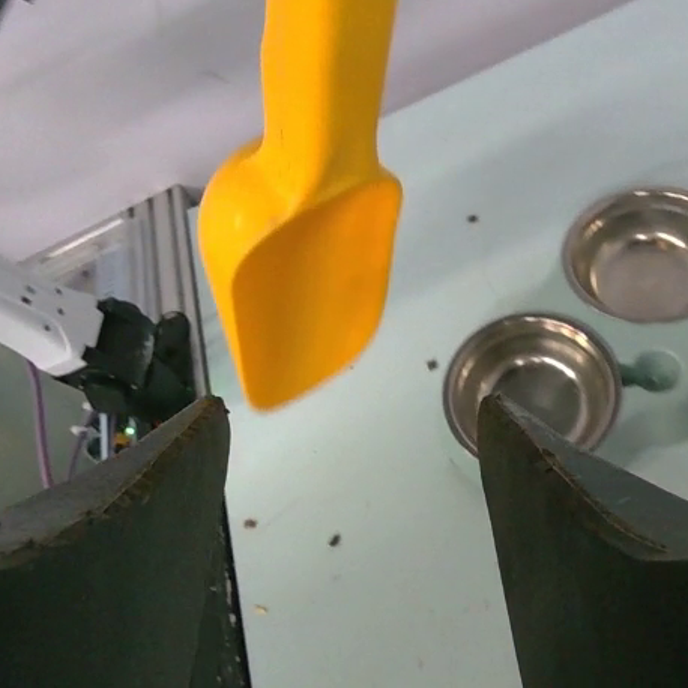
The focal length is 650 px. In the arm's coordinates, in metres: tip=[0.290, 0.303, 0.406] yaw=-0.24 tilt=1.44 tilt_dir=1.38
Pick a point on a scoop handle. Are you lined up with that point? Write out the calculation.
Scoop handle: pixel (328, 3)
Spot straight below the gripper: (534, 618)
Offset right in the image ≈ 0.016 m (measured parallel to the ground, though from here the point appears left of the landing spot)
Offset up in the image ≈ 0.062 m
Image right, in the arm's axes = (cos(yaw), sin(yaw)) = (cos(-0.24), sin(-0.24)) = (0.971, -0.238)
Image up, in the arm's axes = (-sin(yaw), cos(yaw)) = (0.238, 0.971)
Move = offset right × image right + offset up × image up = 0.016 × (0.971, -0.238) + 0.062 × (0.238, 0.971) = (0.030, 0.056) m
New position = tip + move = (0.290, 0.303) + (0.030, 0.056) = (0.320, 0.359) m
Length of the move = √(0.030² + 0.056²) = 0.064 m
Lined up (within 0.02 m)? 0.064 ≥ 0.02, so no
